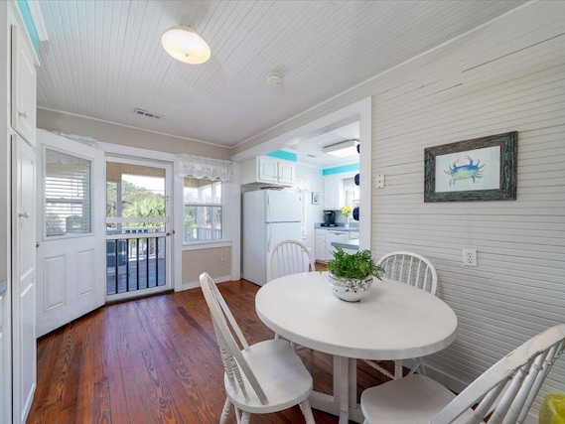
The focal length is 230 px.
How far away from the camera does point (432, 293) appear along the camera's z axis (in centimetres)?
153

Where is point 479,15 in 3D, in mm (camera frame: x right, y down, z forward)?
(1209, -1211, 1462)

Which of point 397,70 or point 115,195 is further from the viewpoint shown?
point 115,195

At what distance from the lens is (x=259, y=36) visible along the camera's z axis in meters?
1.61

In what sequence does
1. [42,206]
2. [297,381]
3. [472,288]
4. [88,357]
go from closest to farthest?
[297,381]
[472,288]
[88,357]
[42,206]

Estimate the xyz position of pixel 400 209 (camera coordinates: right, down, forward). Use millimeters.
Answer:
(982, -24, 1961)

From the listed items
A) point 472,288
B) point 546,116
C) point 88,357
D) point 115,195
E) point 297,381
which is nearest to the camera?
point 297,381

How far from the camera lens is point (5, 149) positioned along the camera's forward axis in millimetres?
1039

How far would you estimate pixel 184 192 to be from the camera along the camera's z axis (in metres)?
3.72

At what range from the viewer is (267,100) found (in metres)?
2.53

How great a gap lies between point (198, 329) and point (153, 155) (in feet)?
8.22

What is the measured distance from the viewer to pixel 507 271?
1473mm

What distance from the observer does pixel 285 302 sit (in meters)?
1.23

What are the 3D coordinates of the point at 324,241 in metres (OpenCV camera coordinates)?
(1.02, 0.74, 5.74)

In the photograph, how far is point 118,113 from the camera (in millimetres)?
2816

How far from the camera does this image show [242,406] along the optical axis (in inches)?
37.6

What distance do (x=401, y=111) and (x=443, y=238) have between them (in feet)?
3.47

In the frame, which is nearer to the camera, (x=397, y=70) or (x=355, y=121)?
(x=397, y=70)

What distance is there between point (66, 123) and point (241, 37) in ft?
8.67

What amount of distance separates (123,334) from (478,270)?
3.11 m

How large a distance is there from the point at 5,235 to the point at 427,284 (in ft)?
8.39

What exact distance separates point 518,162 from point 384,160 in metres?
0.83

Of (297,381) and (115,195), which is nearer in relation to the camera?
(297,381)
